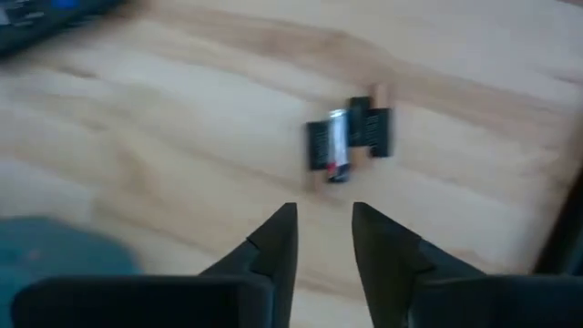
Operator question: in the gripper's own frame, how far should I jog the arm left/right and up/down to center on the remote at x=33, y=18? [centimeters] 18.9 centimeters to the left, 8.0 centimeters up.
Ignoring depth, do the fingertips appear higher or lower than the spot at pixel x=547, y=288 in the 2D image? Higher.
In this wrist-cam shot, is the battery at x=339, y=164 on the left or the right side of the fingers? Right.
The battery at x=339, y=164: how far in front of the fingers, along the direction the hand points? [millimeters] About 91 millimeters.
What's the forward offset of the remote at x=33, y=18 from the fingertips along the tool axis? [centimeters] About 12.5 centimeters.
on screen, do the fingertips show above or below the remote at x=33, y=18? Below.
